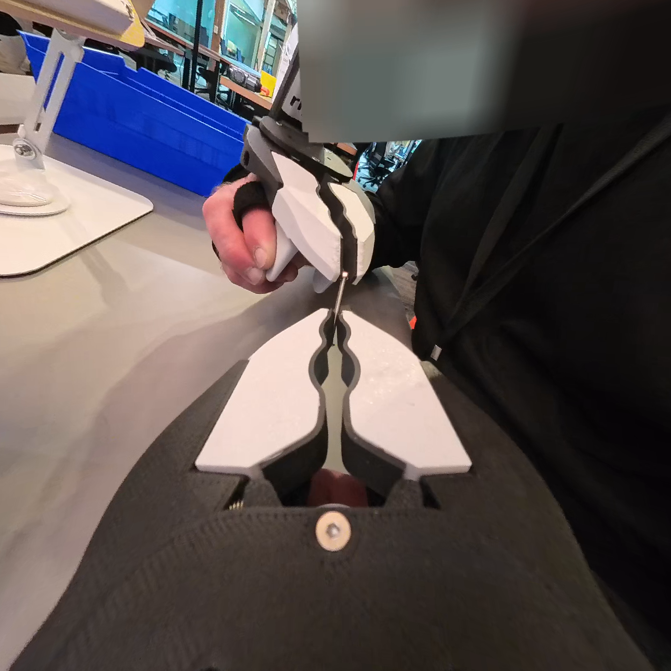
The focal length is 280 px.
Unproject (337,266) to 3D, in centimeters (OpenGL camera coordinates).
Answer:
(0.1, 3.4, -13.7)

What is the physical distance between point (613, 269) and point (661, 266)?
21 mm

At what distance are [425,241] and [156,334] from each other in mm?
307

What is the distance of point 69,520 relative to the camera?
0.439 ft

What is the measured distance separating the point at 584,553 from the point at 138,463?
343 millimetres

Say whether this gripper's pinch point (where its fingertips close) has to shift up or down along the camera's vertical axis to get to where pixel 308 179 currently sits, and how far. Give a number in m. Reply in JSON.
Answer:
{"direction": "up", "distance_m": 0.082}

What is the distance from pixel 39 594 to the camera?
0.115m

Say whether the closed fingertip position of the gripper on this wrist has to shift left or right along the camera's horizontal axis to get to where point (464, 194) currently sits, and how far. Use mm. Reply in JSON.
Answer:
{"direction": "right", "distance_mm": 137}

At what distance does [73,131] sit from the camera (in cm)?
40.3

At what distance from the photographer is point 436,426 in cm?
7.2

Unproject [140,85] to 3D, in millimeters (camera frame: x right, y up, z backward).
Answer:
(-356, 457, -515)

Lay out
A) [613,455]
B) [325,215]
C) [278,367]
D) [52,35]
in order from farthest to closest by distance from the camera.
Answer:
[52,35] → [613,455] → [325,215] → [278,367]

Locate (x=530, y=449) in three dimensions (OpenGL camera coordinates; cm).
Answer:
(16.7, -9.8, -24.0)

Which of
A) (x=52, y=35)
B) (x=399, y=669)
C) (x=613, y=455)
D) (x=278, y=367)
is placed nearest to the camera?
(x=399, y=669)

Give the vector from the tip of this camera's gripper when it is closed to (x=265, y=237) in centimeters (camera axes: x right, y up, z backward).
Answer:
(-4.1, 4.7, -2.3)

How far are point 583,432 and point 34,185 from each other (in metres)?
0.548

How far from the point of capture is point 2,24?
1733 millimetres

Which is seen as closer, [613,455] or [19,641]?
[19,641]

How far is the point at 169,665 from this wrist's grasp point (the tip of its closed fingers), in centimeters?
12.1

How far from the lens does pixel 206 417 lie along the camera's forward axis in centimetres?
7.4

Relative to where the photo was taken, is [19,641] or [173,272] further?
[173,272]

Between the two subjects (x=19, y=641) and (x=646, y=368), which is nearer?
(x=19, y=641)

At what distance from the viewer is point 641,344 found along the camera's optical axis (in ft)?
0.567

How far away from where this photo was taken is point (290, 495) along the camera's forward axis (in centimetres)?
18.2

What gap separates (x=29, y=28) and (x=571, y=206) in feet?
12.396

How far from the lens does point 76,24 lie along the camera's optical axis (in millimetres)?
229

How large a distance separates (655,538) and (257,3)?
7803 millimetres
